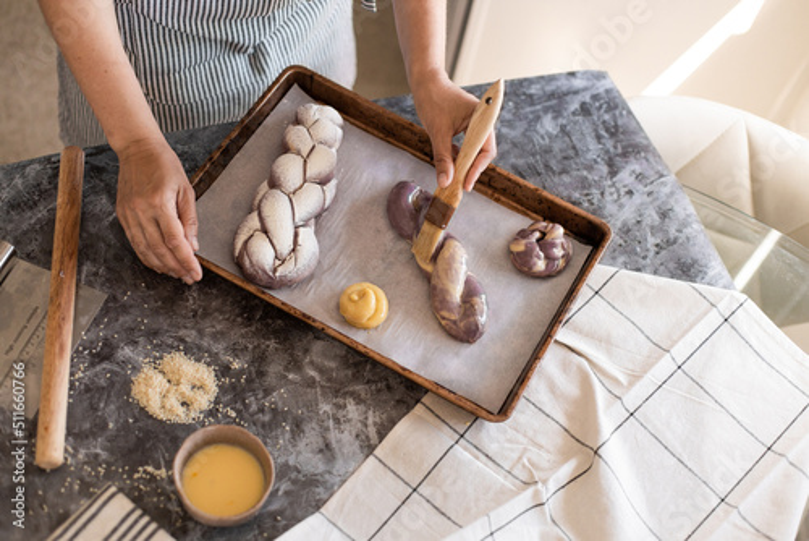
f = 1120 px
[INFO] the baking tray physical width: 0.9 ft
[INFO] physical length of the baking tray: 1.5 ft
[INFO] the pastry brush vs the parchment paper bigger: The parchment paper
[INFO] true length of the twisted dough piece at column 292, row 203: 0.7 ft
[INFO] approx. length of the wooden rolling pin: 1.1 ft
